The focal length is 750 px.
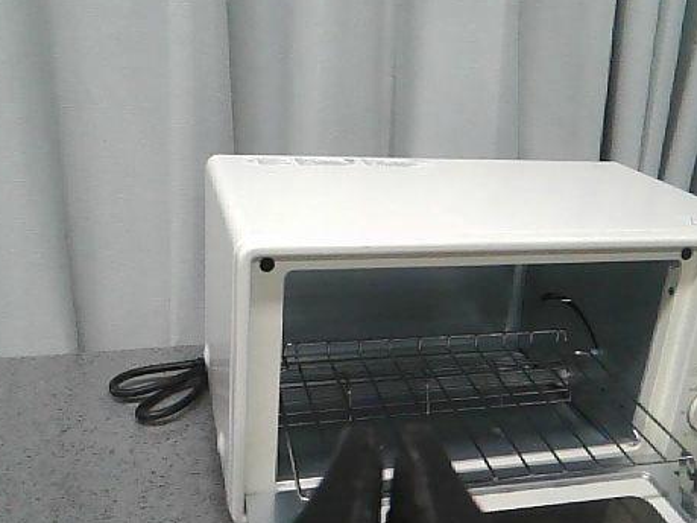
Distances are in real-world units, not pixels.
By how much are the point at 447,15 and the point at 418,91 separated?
0.236 feet

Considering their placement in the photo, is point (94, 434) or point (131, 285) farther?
point (131, 285)

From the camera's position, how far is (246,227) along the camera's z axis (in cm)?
40.9

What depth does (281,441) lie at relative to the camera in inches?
19.39

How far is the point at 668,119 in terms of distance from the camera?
2.586 feet

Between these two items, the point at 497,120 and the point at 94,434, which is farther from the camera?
the point at 497,120

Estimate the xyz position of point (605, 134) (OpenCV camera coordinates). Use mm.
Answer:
(272, -134, 782)

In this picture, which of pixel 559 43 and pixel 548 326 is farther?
pixel 559 43

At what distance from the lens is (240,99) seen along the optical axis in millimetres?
676

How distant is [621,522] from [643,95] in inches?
17.57

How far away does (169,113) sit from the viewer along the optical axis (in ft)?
2.098

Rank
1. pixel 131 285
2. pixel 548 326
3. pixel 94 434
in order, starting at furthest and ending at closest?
pixel 131 285 → pixel 548 326 → pixel 94 434

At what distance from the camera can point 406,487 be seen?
9.2 centimetres

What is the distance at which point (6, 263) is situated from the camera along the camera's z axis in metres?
0.642

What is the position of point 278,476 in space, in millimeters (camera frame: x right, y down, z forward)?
(-42, 131, 459)

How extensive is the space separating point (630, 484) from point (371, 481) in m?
0.452

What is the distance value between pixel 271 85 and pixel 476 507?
2.069 feet

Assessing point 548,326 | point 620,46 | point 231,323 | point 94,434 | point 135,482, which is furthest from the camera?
point 620,46

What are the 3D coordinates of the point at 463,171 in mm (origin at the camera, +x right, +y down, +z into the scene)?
(89, -70, 575)

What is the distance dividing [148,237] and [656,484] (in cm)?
45.5

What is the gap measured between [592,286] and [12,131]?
46.9cm

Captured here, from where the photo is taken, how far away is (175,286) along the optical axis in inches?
26.97

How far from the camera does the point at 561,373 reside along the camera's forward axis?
0.617 m
